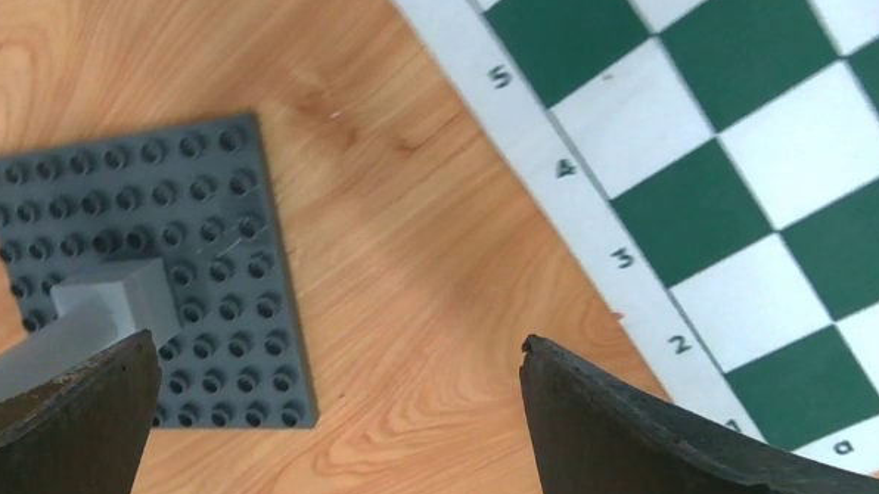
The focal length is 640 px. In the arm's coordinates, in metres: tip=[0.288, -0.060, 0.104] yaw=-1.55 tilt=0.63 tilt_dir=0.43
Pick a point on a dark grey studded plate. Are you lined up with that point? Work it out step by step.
Dark grey studded plate: pixel (152, 193)
Where the gripper would land if lowered straight down: (411, 245)
Gap right in the picture ≈ -0.096 m
Gap up in the picture ≈ 0.016 m
Picture right, in the arm's axes = (cos(yaw), sin(yaw)) = (cos(-1.55), sin(-1.55)) = (0.021, -1.000)
Picture up, in the arm's axes = (-sin(yaw), cos(yaw)) = (1.000, 0.021)
Move = gap right × picture right + gap up × picture up = -0.096 × (0.021, -1.000) + 0.016 × (1.000, 0.021) = (0.014, 0.096) m
New position = tip + move = (0.288, -0.060) + (0.014, 0.096) = (0.302, 0.036) m
Distance to move = √(0.014² + 0.096²) = 0.097 m
Lined up (within 0.02 m)? 0.097 ≥ 0.02, so no
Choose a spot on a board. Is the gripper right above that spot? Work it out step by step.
Board: pixel (699, 59)
Where the gripper would land if lowered straight down: (411, 245)
Gap right in the picture ≈ 0.085 m
Gap up in the picture ≈ 0.066 m
Picture right, in the arm's axes = (cos(yaw), sin(yaw)) = (cos(-1.55), sin(-1.55)) = (0.021, -1.000)
Picture up, in the arm's axes = (-sin(yaw), cos(yaw)) = (1.000, 0.021)
Move = gap right × picture right + gap up × picture up = 0.085 × (0.021, -1.000) + 0.066 × (1.000, 0.021) = (0.068, -0.084) m
New position = tip + move = (0.288, -0.060) + (0.068, -0.084) = (0.356, -0.144) m
Distance to move = √(0.068² + (-0.084)²) = 0.108 m
Lined up (within 0.02 m)? 0.108 ≥ 0.02, so no
